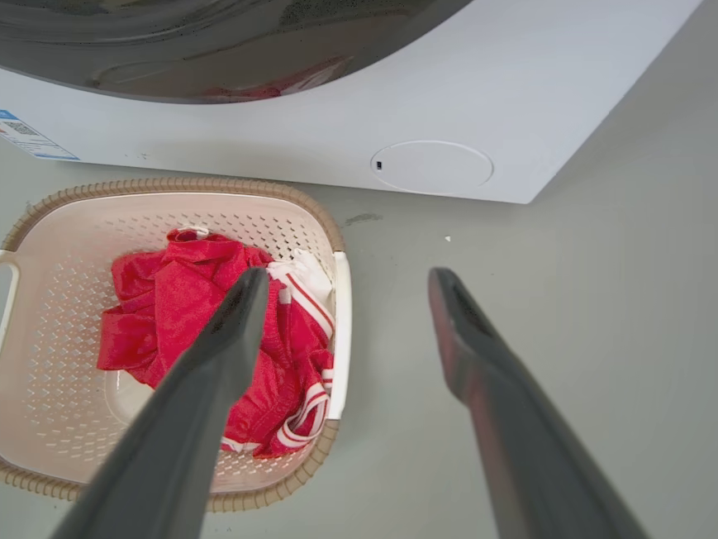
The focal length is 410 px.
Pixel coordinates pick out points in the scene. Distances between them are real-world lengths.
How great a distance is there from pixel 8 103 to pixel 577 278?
23.77 inches

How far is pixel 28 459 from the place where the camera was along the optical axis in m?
0.308

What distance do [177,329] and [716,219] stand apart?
1.887ft

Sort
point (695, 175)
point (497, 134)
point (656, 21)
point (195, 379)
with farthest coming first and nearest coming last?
point (695, 175), point (497, 134), point (656, 21), point (195, 379)

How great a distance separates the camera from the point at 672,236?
43.5cm

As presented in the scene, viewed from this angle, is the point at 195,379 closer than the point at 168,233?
Yes

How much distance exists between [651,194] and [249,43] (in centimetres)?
44.6

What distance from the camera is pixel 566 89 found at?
268 millimetres

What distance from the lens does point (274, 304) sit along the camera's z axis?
1.283 ft

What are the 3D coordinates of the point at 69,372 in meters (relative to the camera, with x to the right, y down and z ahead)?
(-0.291, 0.104, 0.395)

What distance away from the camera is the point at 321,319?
0.409 metres

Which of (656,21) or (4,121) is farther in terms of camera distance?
(4,121)

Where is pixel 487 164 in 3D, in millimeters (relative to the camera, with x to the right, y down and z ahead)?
(116, -96, 373)

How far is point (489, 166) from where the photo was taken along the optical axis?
0.376m

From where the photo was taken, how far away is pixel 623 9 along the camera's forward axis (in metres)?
0.204

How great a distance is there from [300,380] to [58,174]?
17.70 inches

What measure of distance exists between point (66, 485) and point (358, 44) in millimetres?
356

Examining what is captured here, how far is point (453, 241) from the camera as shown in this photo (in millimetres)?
458

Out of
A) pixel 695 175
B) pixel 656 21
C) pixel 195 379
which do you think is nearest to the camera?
pixel 195 379

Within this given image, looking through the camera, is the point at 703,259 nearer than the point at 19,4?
No

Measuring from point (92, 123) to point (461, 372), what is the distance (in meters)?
0.455

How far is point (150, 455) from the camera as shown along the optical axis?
6.4 centimetres

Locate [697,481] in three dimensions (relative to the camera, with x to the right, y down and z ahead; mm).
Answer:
(312, 196, 380)
